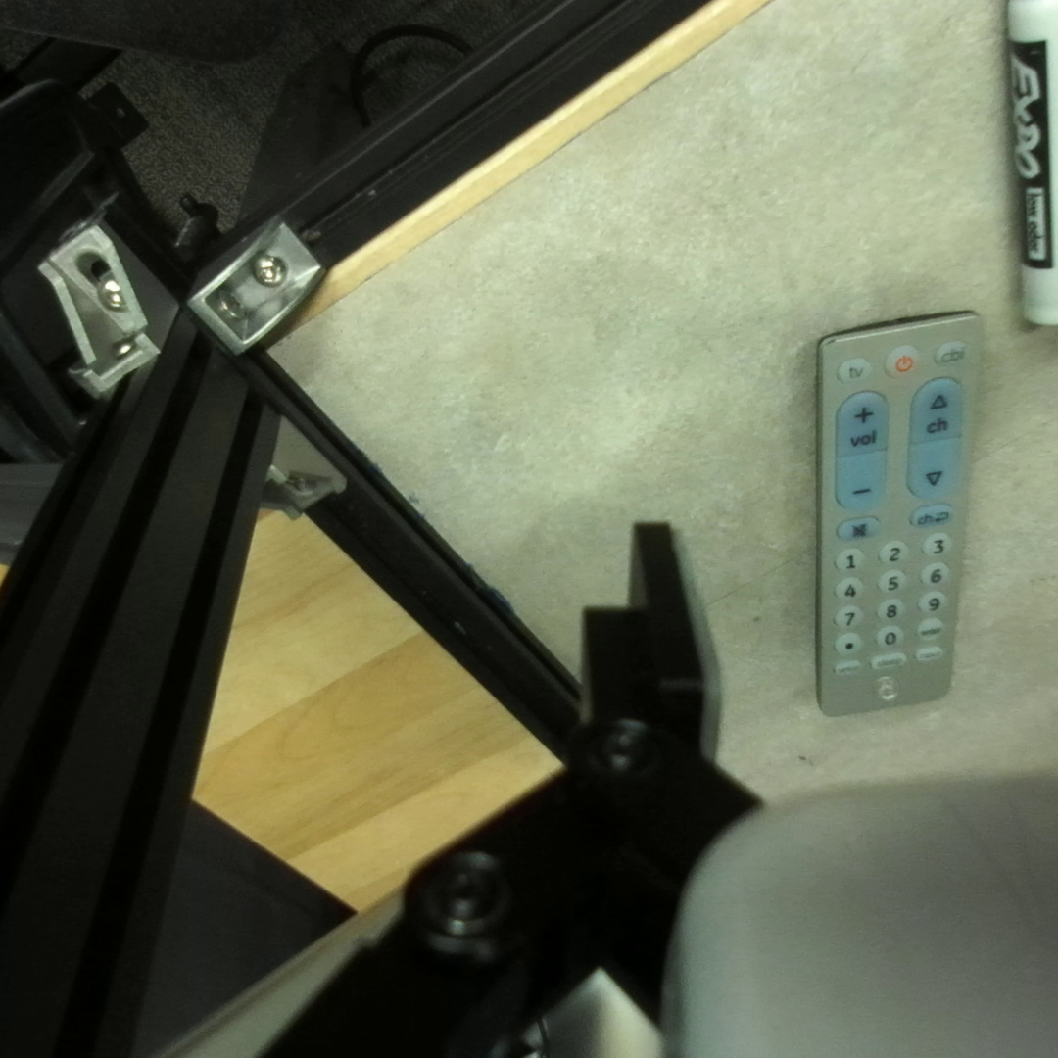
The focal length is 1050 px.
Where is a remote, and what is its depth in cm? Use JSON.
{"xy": [896, 512], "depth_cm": 33.5}
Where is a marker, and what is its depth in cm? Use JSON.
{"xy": [1051, 167], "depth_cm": 27.8}
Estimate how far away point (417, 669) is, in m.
0.389
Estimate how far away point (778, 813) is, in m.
0.080
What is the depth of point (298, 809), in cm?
42.9
